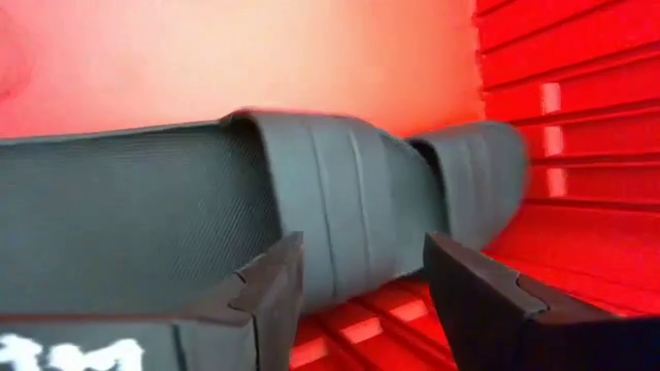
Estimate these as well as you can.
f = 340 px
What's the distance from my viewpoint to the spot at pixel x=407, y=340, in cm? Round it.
approximately 16 centimetres
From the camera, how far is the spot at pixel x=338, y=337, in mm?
approximately 163 millimetres
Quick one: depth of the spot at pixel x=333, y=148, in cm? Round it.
approximately 15 centimetres
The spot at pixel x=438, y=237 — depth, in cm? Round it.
approximately 10 centimetres
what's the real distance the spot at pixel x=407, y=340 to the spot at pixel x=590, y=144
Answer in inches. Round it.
approximately 7 inches
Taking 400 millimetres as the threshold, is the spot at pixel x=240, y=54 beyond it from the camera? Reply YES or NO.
NO
